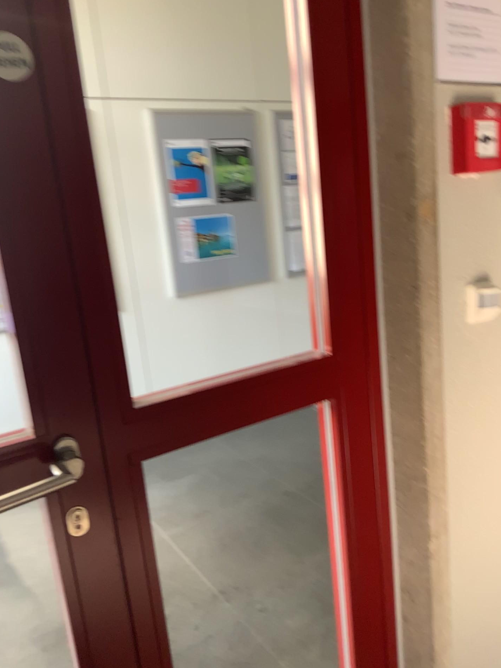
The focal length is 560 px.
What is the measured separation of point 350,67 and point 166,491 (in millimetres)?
2401

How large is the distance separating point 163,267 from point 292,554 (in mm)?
2117

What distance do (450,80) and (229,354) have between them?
3132mm

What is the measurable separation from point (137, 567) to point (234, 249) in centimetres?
326

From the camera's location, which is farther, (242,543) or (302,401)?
(242,543)

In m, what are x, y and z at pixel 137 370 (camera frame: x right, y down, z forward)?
(-0.77, 0.25, 3.79)

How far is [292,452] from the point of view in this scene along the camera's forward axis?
10.8ft

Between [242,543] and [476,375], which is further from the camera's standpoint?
[242,543]

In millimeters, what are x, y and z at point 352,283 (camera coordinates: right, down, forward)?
(203, -100, 1102)

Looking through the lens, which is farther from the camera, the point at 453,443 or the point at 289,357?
the point at 453,443

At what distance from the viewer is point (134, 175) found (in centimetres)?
356

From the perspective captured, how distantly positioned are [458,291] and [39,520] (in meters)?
2.40

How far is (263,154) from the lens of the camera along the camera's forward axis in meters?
4.06

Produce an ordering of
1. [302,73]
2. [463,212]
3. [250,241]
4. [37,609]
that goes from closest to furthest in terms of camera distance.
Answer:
[302,73], [463,212], [37,609], [250,241]

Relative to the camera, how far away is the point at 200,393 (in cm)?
95

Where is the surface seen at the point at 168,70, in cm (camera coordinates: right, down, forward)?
(-53, -170, 360)

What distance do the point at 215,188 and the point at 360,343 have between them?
9.70 feet

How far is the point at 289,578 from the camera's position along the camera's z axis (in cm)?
214

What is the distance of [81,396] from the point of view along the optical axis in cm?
84

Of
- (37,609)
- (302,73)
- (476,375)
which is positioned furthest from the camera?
(37,609)

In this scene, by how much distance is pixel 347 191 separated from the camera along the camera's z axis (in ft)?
3.48

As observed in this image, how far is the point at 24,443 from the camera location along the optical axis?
32.5 inches

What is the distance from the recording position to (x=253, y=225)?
13.4 ft
